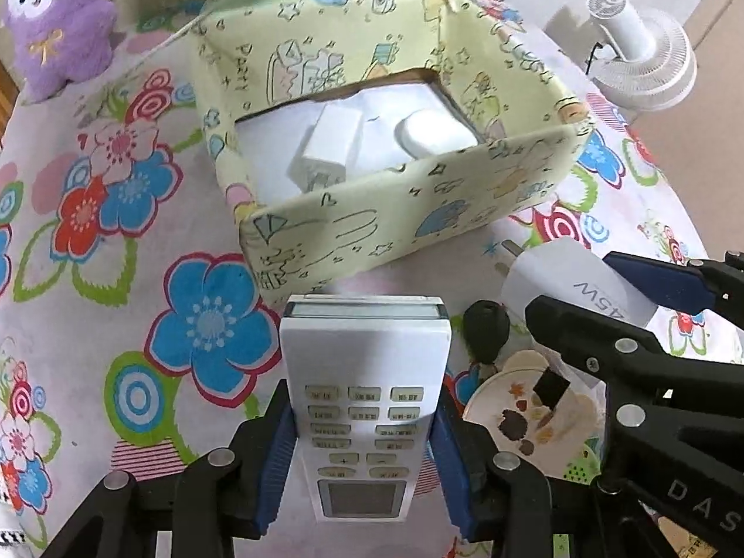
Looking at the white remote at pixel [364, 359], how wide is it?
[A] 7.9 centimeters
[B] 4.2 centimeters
B
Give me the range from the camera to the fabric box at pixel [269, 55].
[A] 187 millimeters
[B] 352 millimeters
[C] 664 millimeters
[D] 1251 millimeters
A
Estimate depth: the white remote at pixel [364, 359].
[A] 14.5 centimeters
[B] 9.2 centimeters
B
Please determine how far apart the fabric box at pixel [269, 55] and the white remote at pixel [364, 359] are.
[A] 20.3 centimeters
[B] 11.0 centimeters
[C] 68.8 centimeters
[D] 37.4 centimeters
A
